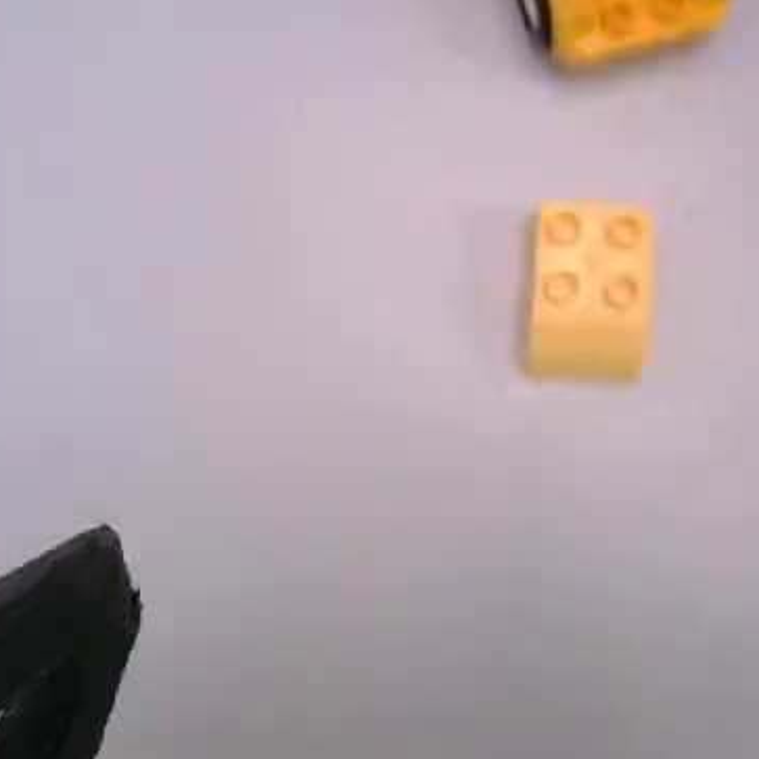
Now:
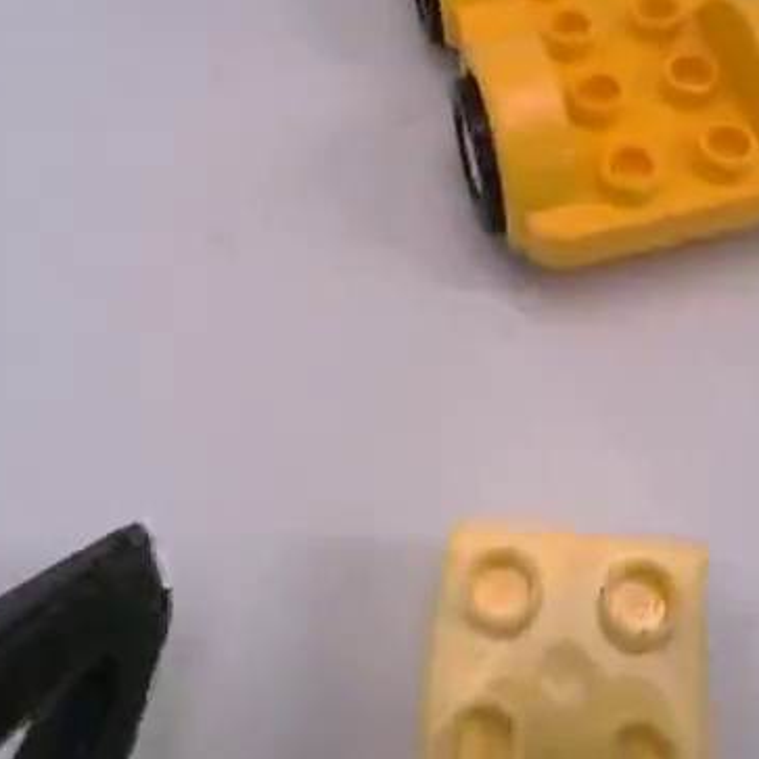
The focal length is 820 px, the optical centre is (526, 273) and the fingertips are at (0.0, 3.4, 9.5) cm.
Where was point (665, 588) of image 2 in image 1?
[636, 226]
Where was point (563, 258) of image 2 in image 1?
[581, 67]
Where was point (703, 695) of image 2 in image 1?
[652, 267]
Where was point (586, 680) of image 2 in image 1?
[601, 261]
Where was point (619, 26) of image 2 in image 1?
out of view
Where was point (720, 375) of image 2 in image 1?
[660, 128]
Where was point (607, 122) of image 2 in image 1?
out of view
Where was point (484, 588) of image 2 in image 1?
[555, 227]
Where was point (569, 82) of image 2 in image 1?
out of view
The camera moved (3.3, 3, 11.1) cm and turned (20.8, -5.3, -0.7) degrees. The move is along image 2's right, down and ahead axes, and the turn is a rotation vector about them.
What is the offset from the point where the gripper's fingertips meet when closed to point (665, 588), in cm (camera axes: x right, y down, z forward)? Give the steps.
In image 1: (636, 226)
Lens distortion: small
Corrected for the turn = (636, 226) rotated by (-20.8, 5.3, 0.7) degrees = (721, 536)
Parallax in x = 721 − 665 = 56 px
Pixels from centre = 721 − 526 = 195 px
Depth = (focal length × move right − pixels from centre × move ahead) ÷ parallax = (820 × 3.3 − 195 × 11.1) ÷ 56 = (2706 − 2164.5) ÷ 56 = 541.5 ÷ 56 = 9.7 cm
Right of the camera = (x − centre x) × depth ÷ focal length = (665 − 526) × 9.7 ÷ 820 = 1.6 cm
Down from the camera = (y − centre y) × depth ÷ focal length = (588 − 273) × 9.7 ÷ 820 = 3.7 cm
Offset = (right, down, depth) − fingertips = (1.6, 3.7, 9.7) − (0.0, 3.4, 9.5) = (1.6, 0.3, 0.2) cm
If I closed now, would that point be between the fingertips? yes
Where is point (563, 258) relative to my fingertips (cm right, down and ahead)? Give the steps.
In image 1: (581, 67)
Lens distortion: small
Corrected for the turn = (581, 67) rotated by (-20.8, 5.3, 0.7) degrees = (657, 370)
Parallax in y = 370 − 258 = 112 px
Pixels from centre = 370 − 273 = 97 px
Depth = (focal length × move down − pixels from centre × move ahead) ÷ parallax = (820 × 3 − 97 × 11.1) ÷ 112 = (2460 − 1076.7) ÷ 112 = 1383.3 ÷ 112 = 12.4 cm
Right of the camera = (x − centre x) × depth ÷ focal length = (563 − 526) × 12.4 ÷ 820 = 0.6 cm
Down from the camera = (y − centre y) × depth ÷ focal length = (258 − 273) × 12.4 ÷ 820 = -0.2 cm
Offset = (right, down, depth) − fingertips = (0.6, -0.2, 12.4) − (0.0, 3.4, 9.5) = (0.6, -3.6, 2.9) cm
If I closed now, would that point be between the fingertips? no
